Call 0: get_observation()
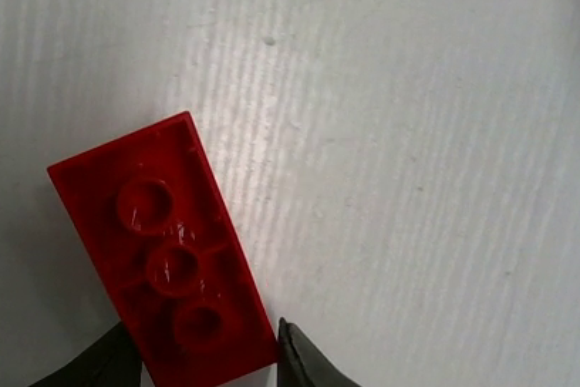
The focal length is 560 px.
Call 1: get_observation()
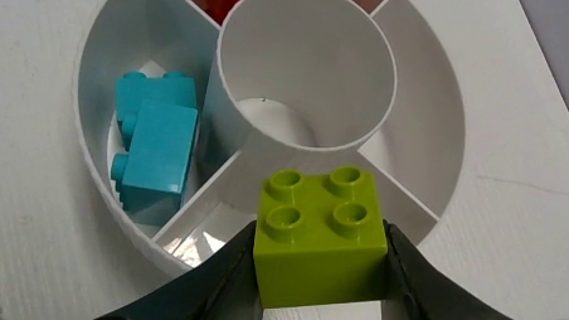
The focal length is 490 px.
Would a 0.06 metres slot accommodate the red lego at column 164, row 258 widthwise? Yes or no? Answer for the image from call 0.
Yes.
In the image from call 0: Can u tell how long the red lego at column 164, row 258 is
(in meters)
Approximately 0.062 metres.
